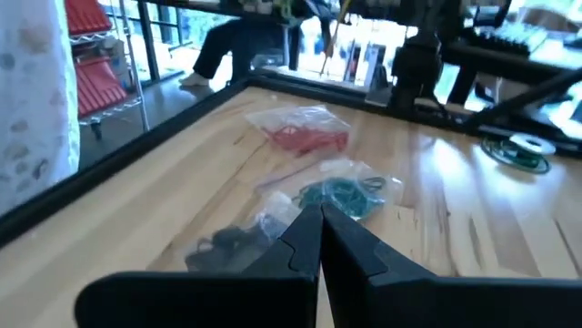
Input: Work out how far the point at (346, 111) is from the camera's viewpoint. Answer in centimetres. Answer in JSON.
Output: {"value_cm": 63.4}
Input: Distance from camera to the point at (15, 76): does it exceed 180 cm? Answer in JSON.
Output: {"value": false}
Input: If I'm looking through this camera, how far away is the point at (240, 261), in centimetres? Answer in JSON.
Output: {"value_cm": 30.2}
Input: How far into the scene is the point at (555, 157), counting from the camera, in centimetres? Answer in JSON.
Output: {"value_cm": 53.4}
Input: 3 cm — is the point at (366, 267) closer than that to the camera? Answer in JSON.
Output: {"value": false}
